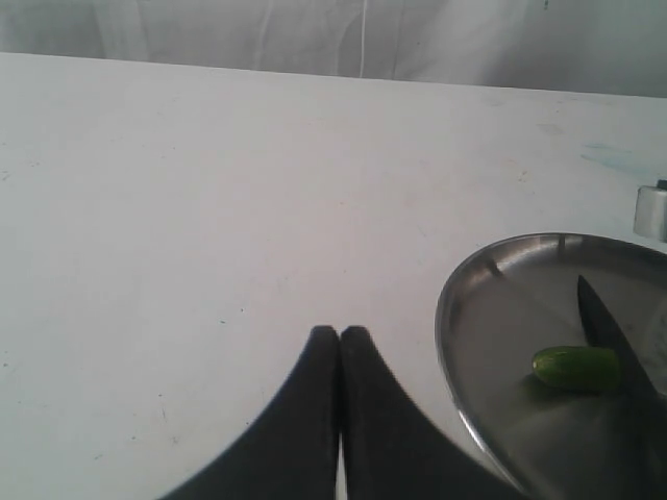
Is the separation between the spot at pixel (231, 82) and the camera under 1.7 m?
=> Yes
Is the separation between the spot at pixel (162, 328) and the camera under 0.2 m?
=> No
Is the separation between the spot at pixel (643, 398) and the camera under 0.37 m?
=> Yes
